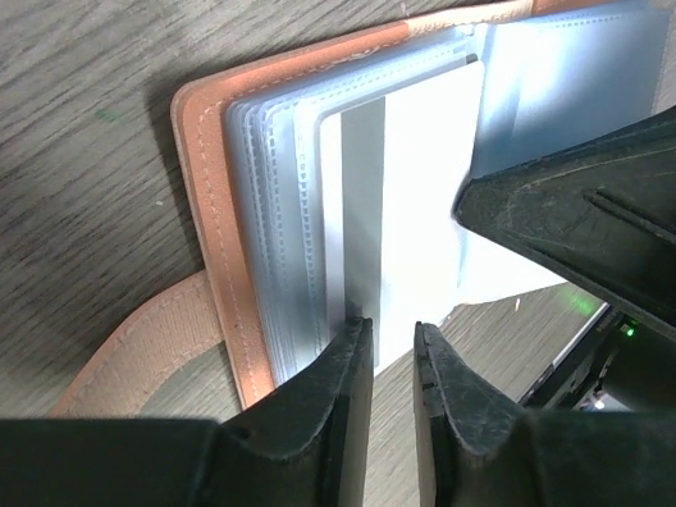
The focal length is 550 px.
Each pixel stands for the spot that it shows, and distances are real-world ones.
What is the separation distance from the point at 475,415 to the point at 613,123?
0.14m

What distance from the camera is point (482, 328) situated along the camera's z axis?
0.765 ft

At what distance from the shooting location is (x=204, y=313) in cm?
12.8

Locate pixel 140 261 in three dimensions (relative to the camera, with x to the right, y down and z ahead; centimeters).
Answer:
(-3.8, 0.2, 11.4)

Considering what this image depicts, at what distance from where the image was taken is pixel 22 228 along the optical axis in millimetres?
97

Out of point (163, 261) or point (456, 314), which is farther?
point (456, 314)

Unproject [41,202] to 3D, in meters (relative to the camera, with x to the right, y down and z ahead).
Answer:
(-0.048, -0.008, 0.097)

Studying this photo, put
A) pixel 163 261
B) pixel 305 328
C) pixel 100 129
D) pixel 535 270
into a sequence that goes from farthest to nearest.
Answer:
pixel 535 270, pixel 305 328, pixel 163 261, pixel 100 129

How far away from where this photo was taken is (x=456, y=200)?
153 mm

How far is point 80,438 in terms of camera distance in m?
0.04

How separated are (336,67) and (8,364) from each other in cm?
8.5

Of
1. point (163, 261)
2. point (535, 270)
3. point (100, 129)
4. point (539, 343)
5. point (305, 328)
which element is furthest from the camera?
point (539, 343)

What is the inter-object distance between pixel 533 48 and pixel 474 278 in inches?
2.82

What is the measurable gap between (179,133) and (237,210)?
0.02 metres

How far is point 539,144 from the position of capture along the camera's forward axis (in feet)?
0.54

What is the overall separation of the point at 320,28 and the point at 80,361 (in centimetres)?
8.2

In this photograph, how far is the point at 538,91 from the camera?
0.511ft

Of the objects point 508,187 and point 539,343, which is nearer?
point 508,187

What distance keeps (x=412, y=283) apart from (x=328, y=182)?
5.0 cm

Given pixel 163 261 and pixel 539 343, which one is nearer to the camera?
pixel 163 261

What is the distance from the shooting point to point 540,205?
0.15 meters

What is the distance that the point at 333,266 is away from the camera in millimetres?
134

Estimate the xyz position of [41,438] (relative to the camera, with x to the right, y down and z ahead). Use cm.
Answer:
(-1.8, 1.1, 3.5)
